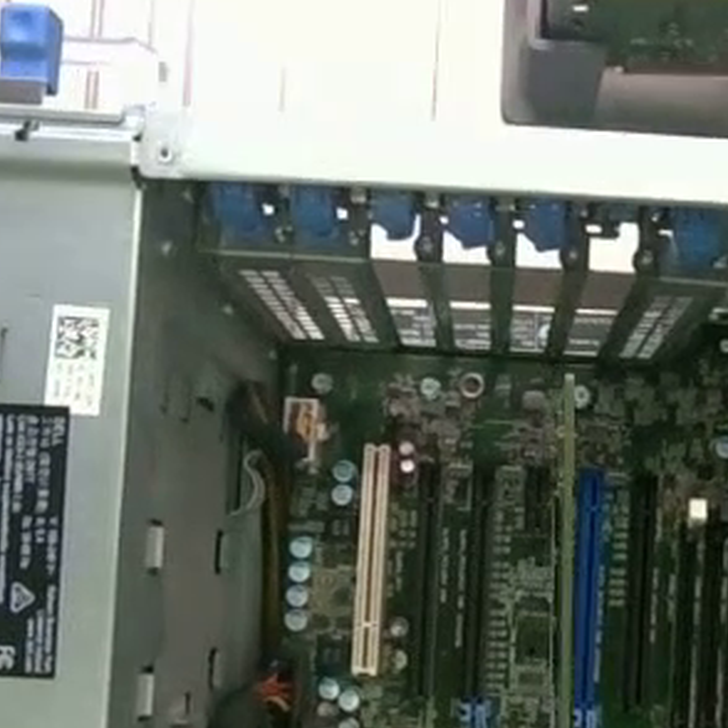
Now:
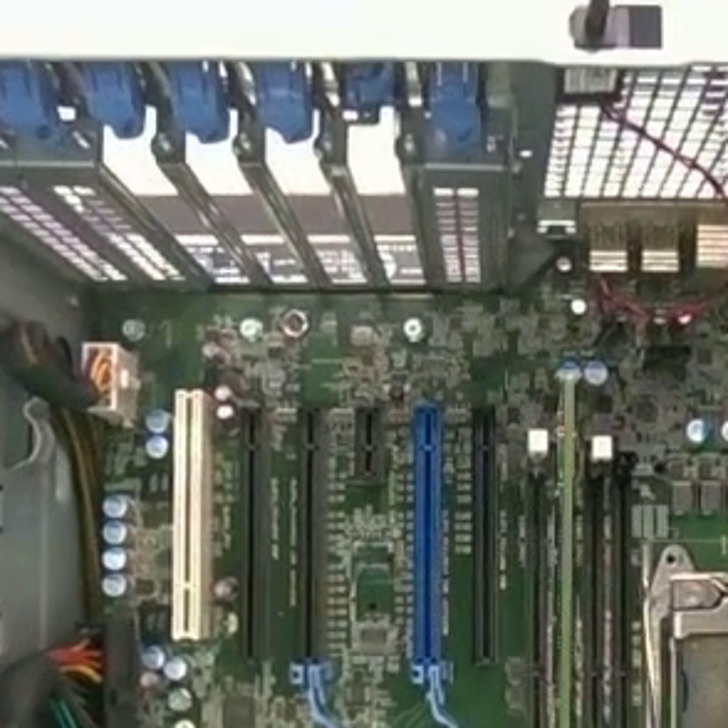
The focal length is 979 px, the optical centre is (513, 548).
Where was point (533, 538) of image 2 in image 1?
[682, 596]
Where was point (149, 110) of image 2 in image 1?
[418, 216]
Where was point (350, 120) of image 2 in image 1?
[593, 232]
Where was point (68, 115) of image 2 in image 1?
[342, 215]
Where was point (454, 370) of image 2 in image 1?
[616, 436]
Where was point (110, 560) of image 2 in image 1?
[293, 597]
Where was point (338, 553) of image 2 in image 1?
[501, 600]
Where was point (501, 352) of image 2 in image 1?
[660, 422]
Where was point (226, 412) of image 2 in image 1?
[408, 466]
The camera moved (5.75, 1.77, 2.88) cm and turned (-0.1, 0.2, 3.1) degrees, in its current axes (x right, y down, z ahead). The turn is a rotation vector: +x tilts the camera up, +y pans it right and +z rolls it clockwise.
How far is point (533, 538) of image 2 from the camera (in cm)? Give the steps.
Match in image 1: (682, 596)
Lens distortion: small
Without the rotation = (682, 596) rotated by (0.1, -0.2, -3.1) degrees = (681, 585)
Disparity in x = 681 − 533 = 148 px
Pixels from centre = 681 − 513 = 168 px
Depth = (focal length × move right − pixels from centre × move ahead) / disparity = (979 × 5.75 − 168 × 2.88) / 148 = (5629.25 − 483.84) / 148 = 5145.41 / 148 = 34.8 cm
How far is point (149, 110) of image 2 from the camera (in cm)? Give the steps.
Match in image 1: (418, 216)
Lens distortion: small
Without the rotation = (418, 216) rotated by (0.1, -0.2, -3.1) degrees = (397, 220)
Disparity in x = 397 − 149 = 248 px
Pixels from centre = 397 − 513 = -116 px
Depth = (focal length × move right − pixels from centre × move ahead) / disparity = (979 × 5.75 − (-116) × 2.88) / 248 = (5629.25 − (-334.08)) / 248 = 5963.33 / 248 = 24.0 cm
